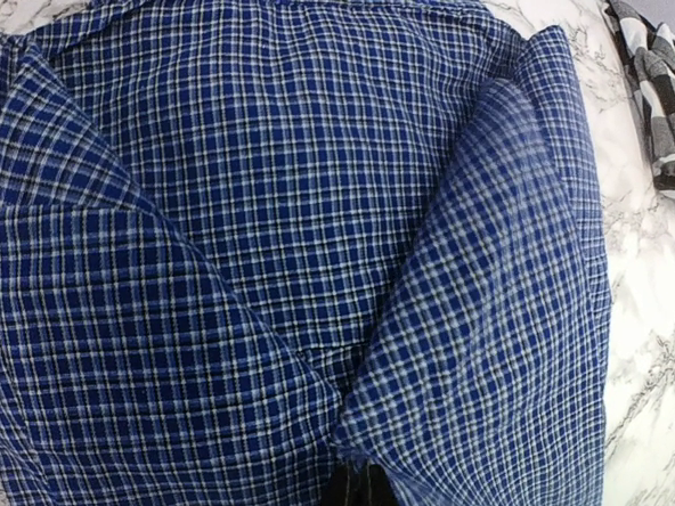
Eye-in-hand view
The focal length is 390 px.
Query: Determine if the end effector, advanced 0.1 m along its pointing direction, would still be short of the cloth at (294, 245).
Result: No.
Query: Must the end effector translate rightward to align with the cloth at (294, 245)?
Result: No.
